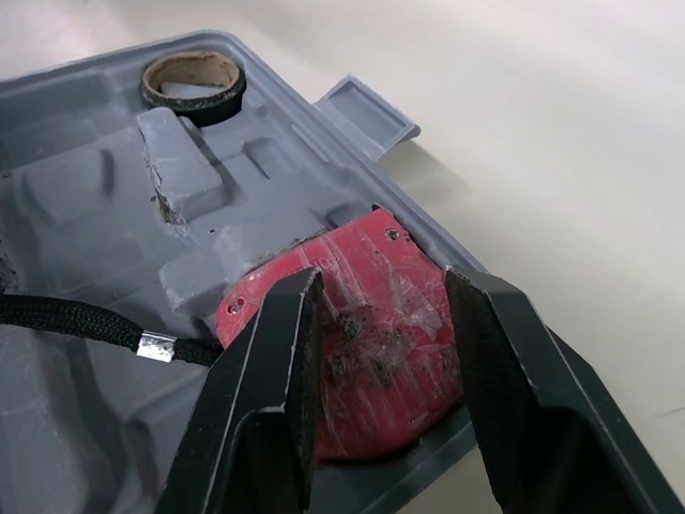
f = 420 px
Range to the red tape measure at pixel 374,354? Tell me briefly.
3.8 inches, roughly.
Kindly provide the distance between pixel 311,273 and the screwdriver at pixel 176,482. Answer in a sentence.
No screwdriver in view, so I can't say.
